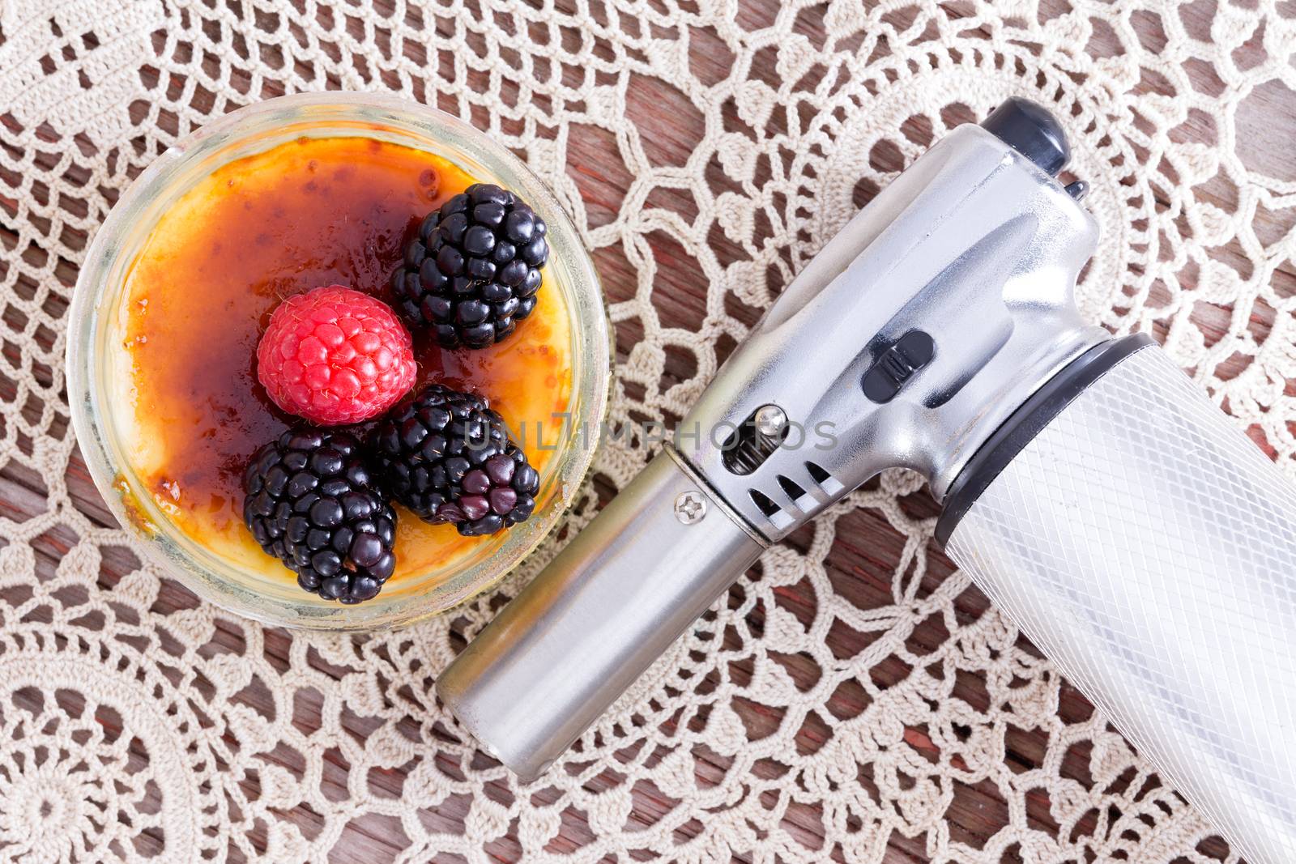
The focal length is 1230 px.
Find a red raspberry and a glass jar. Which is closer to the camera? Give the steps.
Red raspberry: at (334, 356), depth ≈ 16.4 cm
Glass jar: at (110, 326), depth ≈ 18.5 cm
Compare the depths: 16.4 < 18.5
Answer: red raspberry
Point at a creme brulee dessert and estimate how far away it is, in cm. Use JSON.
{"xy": [360, 254], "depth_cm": 18.3}
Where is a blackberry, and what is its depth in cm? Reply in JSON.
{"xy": [321, 513], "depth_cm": 16.3}
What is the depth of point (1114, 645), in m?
0.17
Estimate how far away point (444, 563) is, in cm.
18.8
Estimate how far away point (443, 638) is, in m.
0.21
